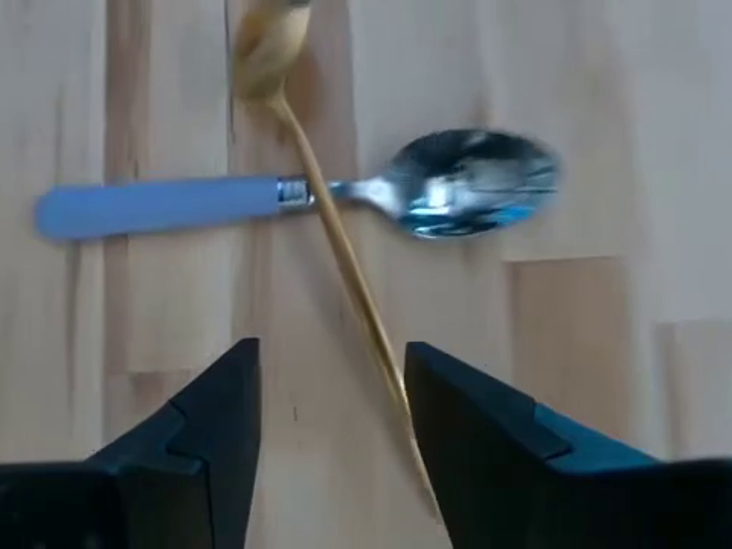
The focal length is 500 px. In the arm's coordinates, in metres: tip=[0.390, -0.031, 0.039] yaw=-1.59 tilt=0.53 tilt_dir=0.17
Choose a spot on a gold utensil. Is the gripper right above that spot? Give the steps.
Gold utensil: pixel (349, 264)
Spot straight below the gripper: (349, 356)
Error right in the picture ~ 0.000 m
Error up in the picture ~ 0.029 m
Picture right, in the arm's axes = (cos(yaw), sin(yaw)) = (cos(-1.59), sin(-1.59)) = (-0.019, -1.000)
Picture up, in the arm's axes = (-sin(yaw), cos(yaw)) = (1.000, -0.019)
Move = error right * picture right + error up * picture up = 0.000 * (-0.019, -1.000) + 0.029 * (1.000, -0.019) = (0.029, -0.001) m
Goal = tip + move = (0.390, -0.031) + (0.029, -0.001) = (0.419, -0.032) m
Length of the move = sqrt(0.029**2 + (-0.001)**2) = 0.029 m
Lined up (within 0.02 m)? 0.029 >= 0.02, so no
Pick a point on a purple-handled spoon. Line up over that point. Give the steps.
Purple-handled spoon: pixel (290, 189)
Spot straight below the gripper: (349, 356)
Error right in the picture ~ -0.018 m
Error up in the picture ~ 0.053 m
Picture right, in the arm's axes = (cos(yaw), sin(yaw)) = (cos(-1.59), sin(-1.59)) = (-0.019, -1.000)
Picture up, in the arm's axes = (-sin(yaw), cos(yaw)) = (1.000, -0.019)
Move = error right * picture right + error up * picture up = -0.018 * (-0.019, -1.000) + 0.053 * (1.000, -0.019) = (0.053, 0.017) m
Goal = tip + move = (0.390, -0.031) + (0.053, 0.017) = (0.443, -0.014) m
Length of the move = sqrt(0.053**2 + 0.017**2) = 0.056 m
Already lined up (within 0.02 m)? 0.056 >= 0.02, so no
